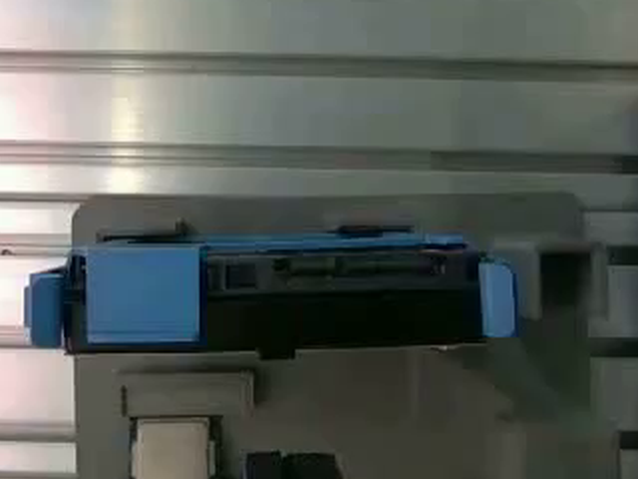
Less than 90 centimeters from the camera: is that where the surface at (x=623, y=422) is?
yes
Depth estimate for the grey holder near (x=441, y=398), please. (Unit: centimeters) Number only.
34.4
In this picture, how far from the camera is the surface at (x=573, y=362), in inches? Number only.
13.8
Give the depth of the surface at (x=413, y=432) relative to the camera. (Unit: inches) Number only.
13.5
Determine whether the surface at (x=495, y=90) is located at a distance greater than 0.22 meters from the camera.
yes
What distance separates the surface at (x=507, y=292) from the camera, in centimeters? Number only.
18.3
